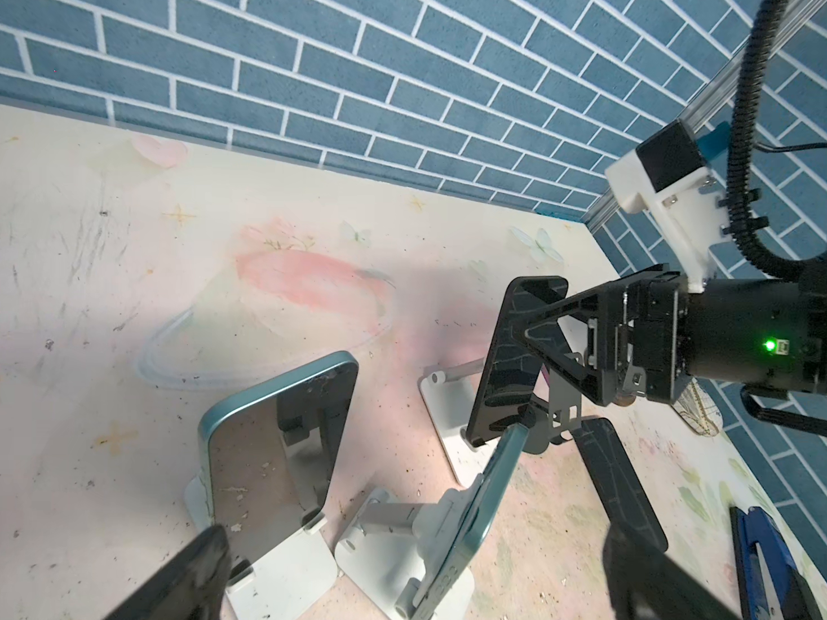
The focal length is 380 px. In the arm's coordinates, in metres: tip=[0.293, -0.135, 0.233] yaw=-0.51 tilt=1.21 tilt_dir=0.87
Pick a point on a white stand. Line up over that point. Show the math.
White stand: at (283, 583)
Going straight down, the gripper lands at: (257, 618)
Gap right in the image ≈ 0.011 m
Gap up in the image ≈ 0.019 m
Image right, in the arm's axes = (cos(yaw), sin(yaw)) = (cos(-0.51), sin(-0.51)) = (0.873, -0.488)
Image up, in the arm's axes = (-sin(yaw), cos(yaw)) = (0.488, 0.873)
Move = gap right × image right + gap up × image up = 0.011 × (0.873, -0.488) + 0.019 × (0.488, 0.873) = (0.019, 0.011) m
New position = tip + move = (0.293, -0.135) + (0.019, 0.011) = (0.312, -0.124) m
Length of the move = √(0.019² + 0.011²) = 0.022 m
Lined up before the move (within 0.02 m)? 0.022 ≥ 0.02, so no
